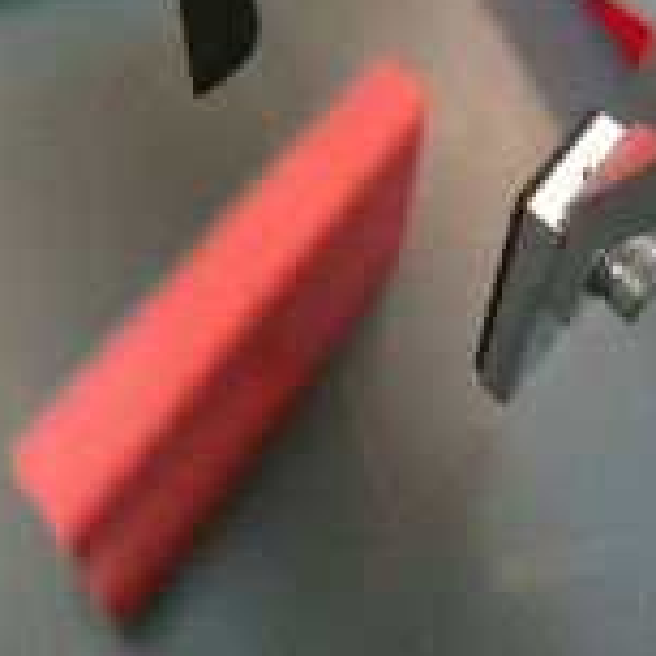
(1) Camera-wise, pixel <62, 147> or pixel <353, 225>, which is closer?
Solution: Pixel <353, 225>.
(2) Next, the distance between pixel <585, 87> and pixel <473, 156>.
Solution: ~1.8 inches.
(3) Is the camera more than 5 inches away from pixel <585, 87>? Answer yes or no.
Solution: Yes.
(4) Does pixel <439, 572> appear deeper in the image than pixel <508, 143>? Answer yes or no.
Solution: No.
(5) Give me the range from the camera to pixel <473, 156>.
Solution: ~7.7 inches.
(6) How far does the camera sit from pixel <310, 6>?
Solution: ~8.7 inches.
